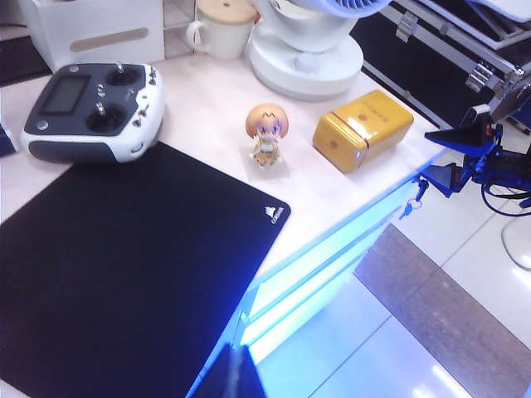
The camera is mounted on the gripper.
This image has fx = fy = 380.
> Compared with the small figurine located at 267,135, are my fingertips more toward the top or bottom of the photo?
The fingertips are closer to the bottom edge than the small figurine located at 267,135.
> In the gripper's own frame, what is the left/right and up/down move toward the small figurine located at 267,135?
The gripper should go 0.1 cm to the left and 8.2 cm down.
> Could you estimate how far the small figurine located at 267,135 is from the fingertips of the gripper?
Distance is 40.6 cm.
